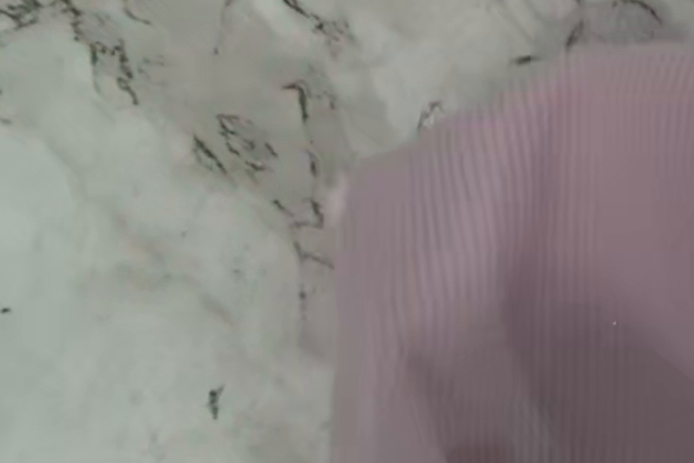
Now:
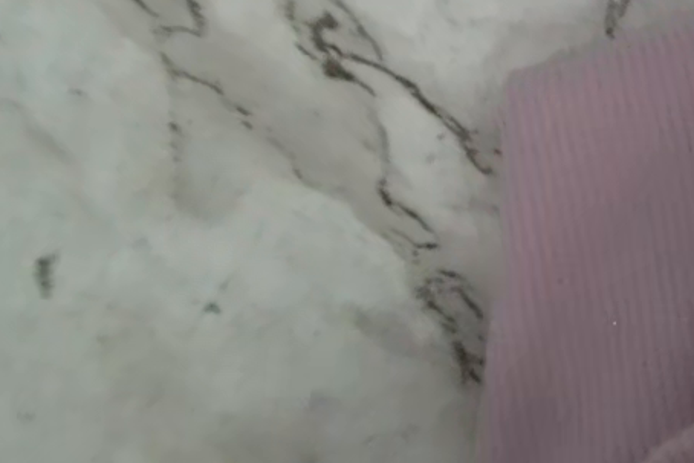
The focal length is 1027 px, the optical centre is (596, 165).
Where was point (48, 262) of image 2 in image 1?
[216, 393]
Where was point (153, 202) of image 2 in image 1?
[288, 349]
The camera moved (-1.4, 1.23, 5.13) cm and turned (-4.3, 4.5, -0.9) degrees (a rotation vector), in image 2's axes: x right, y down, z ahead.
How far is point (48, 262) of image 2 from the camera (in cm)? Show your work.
In image 1: (216, 393)
Lens distortion: small, but non-square pixels can throw off triangulation
Depth by eye ≈ 12.9 cm
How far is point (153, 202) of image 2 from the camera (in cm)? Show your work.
In image 1: (288, 349)
Lens distortion: small, but non-square pixels can throw off triangulation
Depth by eye ≈ 13.3 cm
